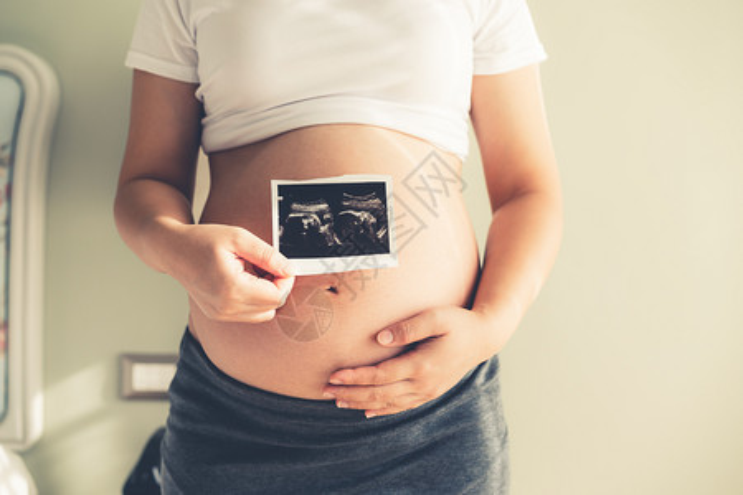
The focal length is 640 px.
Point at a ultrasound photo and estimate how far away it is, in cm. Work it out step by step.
Pixel: (334, 221)
Edges: (274, 220), (390, 221)
Span in the image = sqrt((390 - 274)^2 + (221 - 220)^2) = 116 px
Real span ≈ 10.5 cm
Depth = focal length * real span / span in the image = 640 * 10.5 / 116 = 57.9 cm
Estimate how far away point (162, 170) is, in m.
0.678
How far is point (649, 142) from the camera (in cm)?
85.6
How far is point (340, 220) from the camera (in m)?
0.585
